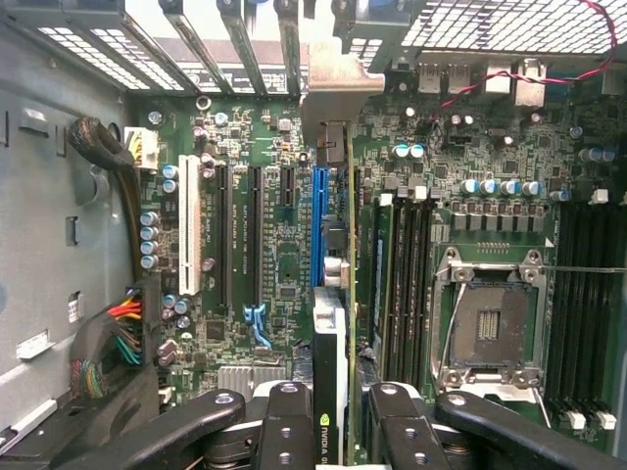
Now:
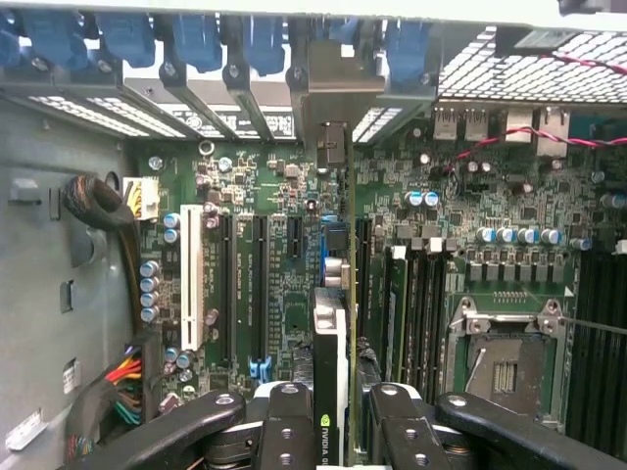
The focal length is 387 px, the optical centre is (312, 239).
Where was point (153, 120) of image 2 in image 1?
[153, 66]
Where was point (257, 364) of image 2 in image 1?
[251, 309]
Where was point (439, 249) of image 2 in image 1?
[424, 196]
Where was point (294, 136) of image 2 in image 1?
[287, 91]
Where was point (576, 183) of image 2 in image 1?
[555, 138]
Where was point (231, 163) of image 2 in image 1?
[227, 117]
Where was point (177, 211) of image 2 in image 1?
[176, 164]
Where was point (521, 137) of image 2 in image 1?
[501, 86]
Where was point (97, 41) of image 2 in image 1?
out of view
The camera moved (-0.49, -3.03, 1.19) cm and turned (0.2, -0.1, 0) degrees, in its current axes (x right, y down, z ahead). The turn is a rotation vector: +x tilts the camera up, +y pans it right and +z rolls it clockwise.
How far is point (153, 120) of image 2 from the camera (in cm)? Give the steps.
Same point in image 1: (153, 66)
Lens distortion: small
With the camera's turn undone = (153, 66) rotated by (-0.2, 0.1, 0) degrees = (154, 68)
Shift in y = 68 - 120 = -52 px
Pixels from centre = 68 - 239 = -171 px
Depth = (focal length × move down - pixels from centre × move ahead) / shift = (387 × (-3.03) - (-171) × 1.19) / (-52) = (-1172.61 - (-203.49)) / (-52) = -969.12 / (-52) = 18.6 cm
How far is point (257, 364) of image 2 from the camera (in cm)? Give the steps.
Same point in image 1: (251, 309)
Lens distortion: small
With the camera's turn undone = (251, 309) rotated by (-0.2, 0.1, 0) degrees = (252, 310)
Shift in y = 310 - 364 = -54 px
Pixels from centre = 310 - 239 = 71 px
Depth = (focal length × move down - pixels from centre × move ahead) / shift = (387 × (-3.03) - 71 × 1.19) / (-54) = (-1172.61 - 84.49) / (-54) = -1257.1 / (-54) = 23.3 cm
